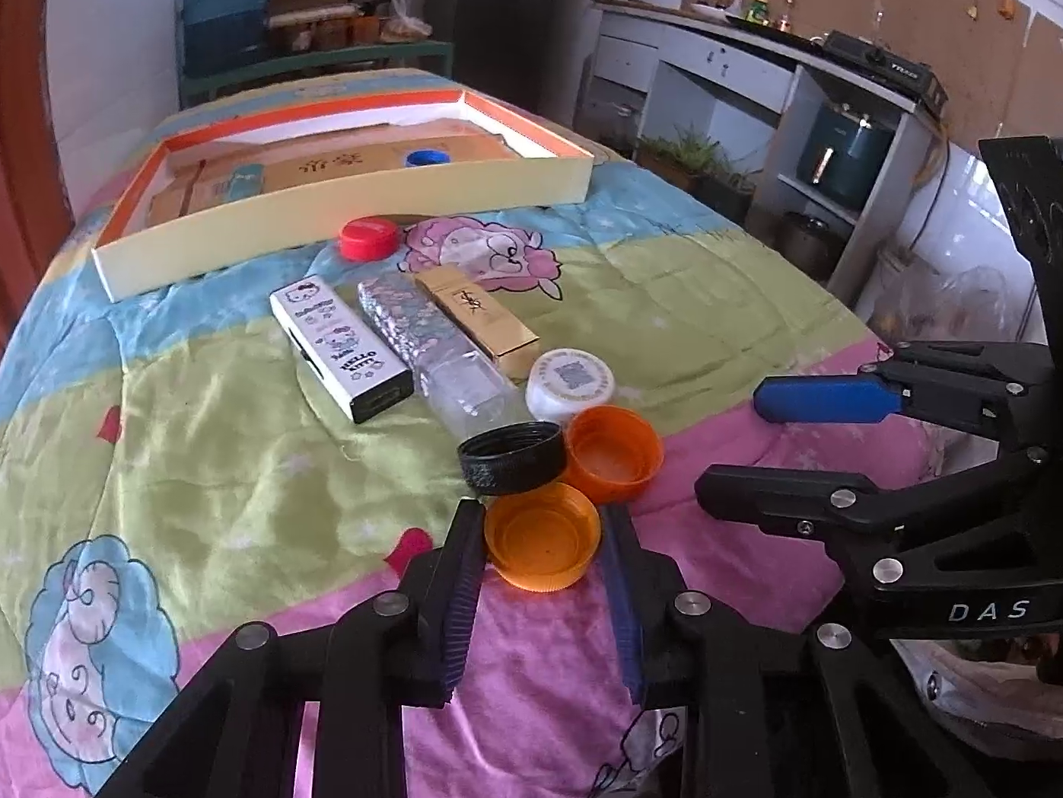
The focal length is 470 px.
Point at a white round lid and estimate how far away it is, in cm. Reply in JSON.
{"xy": [571, 383], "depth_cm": 15.6}
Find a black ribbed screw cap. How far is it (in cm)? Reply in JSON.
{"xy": [511, 457], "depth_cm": 11.9}
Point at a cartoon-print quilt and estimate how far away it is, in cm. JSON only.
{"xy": [235, 434], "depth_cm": 13.3}
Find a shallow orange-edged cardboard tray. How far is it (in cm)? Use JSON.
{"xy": [342, 201], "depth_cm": 21.0}
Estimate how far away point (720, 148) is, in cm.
137.9
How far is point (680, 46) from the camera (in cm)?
113.2
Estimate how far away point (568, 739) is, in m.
0.088
